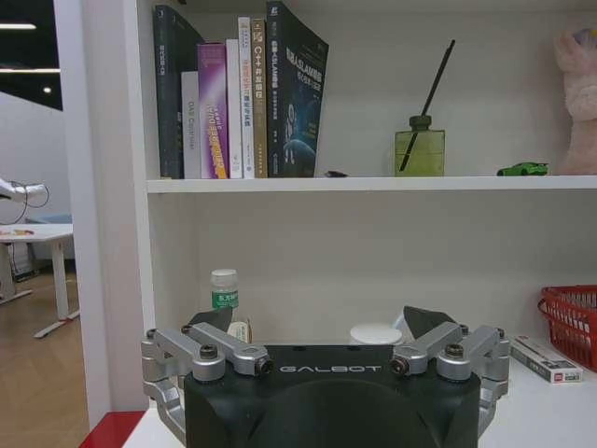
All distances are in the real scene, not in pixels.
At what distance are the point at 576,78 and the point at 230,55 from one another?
60.5 centimetres

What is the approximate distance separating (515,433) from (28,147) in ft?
17.787

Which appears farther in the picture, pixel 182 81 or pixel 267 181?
pixel 182 81

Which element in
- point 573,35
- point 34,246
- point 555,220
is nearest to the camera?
point 573,35

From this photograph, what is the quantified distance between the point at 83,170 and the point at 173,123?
0.313 m

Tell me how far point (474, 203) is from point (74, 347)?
2.749 m

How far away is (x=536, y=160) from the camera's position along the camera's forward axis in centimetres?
74.3

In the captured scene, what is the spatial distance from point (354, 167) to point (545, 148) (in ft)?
1.294

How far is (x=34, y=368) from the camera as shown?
2.251m

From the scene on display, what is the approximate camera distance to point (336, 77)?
28.74 inches

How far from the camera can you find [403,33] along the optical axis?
0.719m

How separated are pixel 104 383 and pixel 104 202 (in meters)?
0.401

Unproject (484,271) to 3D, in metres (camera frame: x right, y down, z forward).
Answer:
(0.393, 0.088, 0.781)

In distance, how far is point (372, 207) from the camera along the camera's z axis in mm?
764

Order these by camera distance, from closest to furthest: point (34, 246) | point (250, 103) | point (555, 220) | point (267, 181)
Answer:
1. point (267, 181)
2. point (250, 103)
3. point (555, 220)
4. point (34, 246)

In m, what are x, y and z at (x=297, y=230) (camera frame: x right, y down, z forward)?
(-0.006, 0.001, 0.769)

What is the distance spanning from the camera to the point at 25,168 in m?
4.330

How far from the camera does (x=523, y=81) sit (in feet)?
2.411

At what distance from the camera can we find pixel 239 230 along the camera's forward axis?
76.9cm

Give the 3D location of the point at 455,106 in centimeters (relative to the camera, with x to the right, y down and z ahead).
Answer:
(31.5, -24.9, 74.2)

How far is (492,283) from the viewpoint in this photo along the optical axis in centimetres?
78.4

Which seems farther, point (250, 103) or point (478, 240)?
point (478, 240)

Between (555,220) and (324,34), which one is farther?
(555,220)
